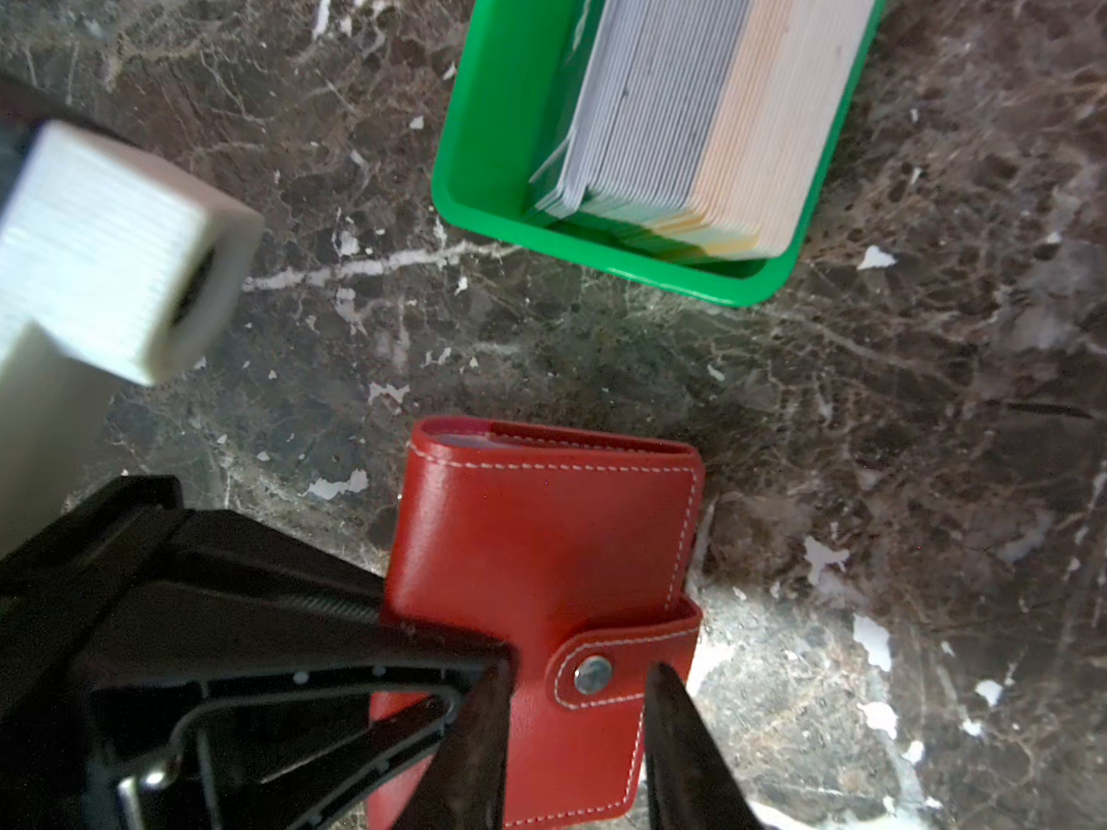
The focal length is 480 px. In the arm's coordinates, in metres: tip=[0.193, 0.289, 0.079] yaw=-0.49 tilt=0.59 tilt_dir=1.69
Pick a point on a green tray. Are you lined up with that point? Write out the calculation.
Green tray: at (485, 139)
Spot straight below the gripper: (604, 638)
Error right in the image ≈ -0.036 m
Error up in the image ≈ 0.123 m
Image right, in the arm's axes = (cos(yaw), sin(yaw)) = (cos(-0.49), sin(-0.49)) = (0.882, -0.471)
Image up, in the arm's axes = (-sin(yaw), cos(yaw)) = (0.471, 0.882)
Move = error right × image right + error up × image up = -0.036 × (0.882, -0.471) + 0.123 × (0.471, 0.882) = (0.026, 0.125) m
New position = tip + move = (0.193, 0.289) + (0.026, 0.125) = (0.219, 0.414) m
Distance to move = √(0.026² + 0.125²) = 0.128 m
Lined up (within 0.02 m)? 0.128 ≥ 0.02, so no
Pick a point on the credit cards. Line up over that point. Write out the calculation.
Credit cards: at (702, 95)
Spot straight below the gripper: (604, 638)
Error right in the image ≈ 0.024 m
Error up in the image ≈ 0.115 m
Image right, in the arm's axes = (cos(yaw), sin(yaw)) = (cos(-0.49), sin(-0.49)) = (0.882, -0.471)
Image up, in the arm's axes = (-sin(yaw), cos(yaw)) = (0.471, 0.882)
Move = error right × image right + error up × image up = 0.024 × (0.882, -0.471) + 0.115 × (0.471, 0.882) = (0.075, 0.090) m
New position = tip + move = (0.193, 0.289) + (0.075, 0.090) = (0.268, 0.379) m
Distance to move = √(0.075² + 0.090²) = 0.117 m
Lined up before the move (within 0.02 m)? 0.117 ≥ 0.02, so no
